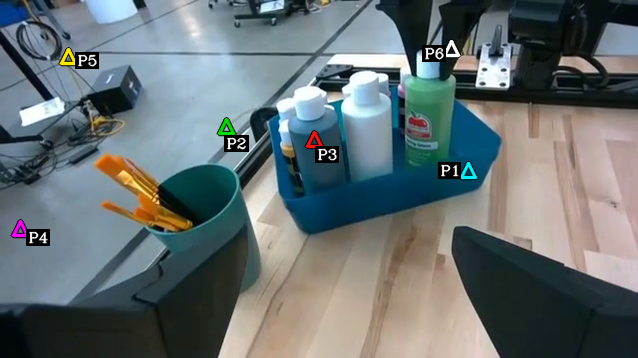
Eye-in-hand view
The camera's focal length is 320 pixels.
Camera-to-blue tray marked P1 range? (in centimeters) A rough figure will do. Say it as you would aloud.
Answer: thirty-six centimetres
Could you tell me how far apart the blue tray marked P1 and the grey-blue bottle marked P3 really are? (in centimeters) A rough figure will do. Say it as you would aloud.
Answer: eighteen centimetres
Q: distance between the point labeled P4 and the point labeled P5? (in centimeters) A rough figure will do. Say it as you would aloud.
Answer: three hundred thirty-seven centimetres
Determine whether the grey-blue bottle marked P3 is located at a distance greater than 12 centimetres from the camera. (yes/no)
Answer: yes
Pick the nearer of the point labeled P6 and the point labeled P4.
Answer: the point labeled P6
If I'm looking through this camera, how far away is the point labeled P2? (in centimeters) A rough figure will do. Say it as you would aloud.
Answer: two hundred twenty-eight centimetres
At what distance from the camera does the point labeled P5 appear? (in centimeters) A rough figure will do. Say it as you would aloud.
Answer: four hundred twelve centimetres
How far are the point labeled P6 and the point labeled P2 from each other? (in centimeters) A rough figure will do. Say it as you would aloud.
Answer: two hundred sixteen centimetres
